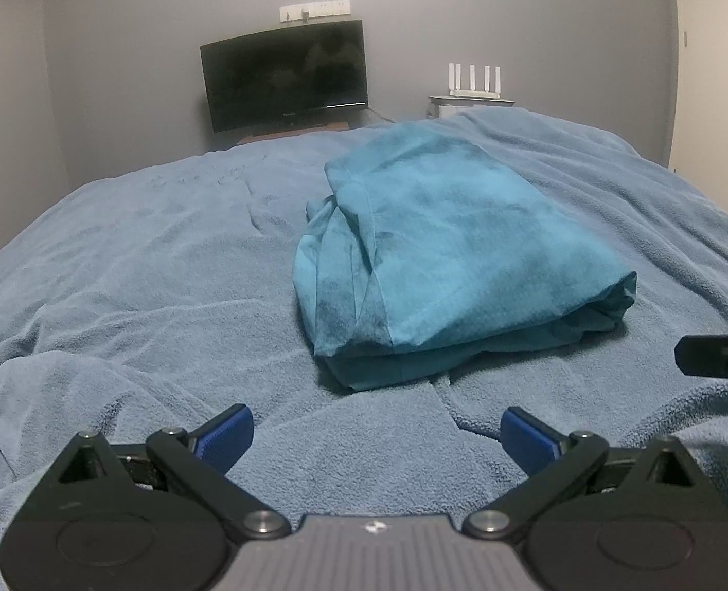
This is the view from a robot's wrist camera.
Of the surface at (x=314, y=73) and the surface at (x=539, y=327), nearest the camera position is the surface at (x=539, y=327).
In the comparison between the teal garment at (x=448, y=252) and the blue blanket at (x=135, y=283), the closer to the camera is the teal garment.
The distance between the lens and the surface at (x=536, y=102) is 1.9 metres.
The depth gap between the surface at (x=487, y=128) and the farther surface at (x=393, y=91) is 1.0 metres.
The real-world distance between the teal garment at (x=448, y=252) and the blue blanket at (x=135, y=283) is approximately 0.4 metres.
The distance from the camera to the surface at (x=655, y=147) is 2.0 metres.
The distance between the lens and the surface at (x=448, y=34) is 1.7 metres.
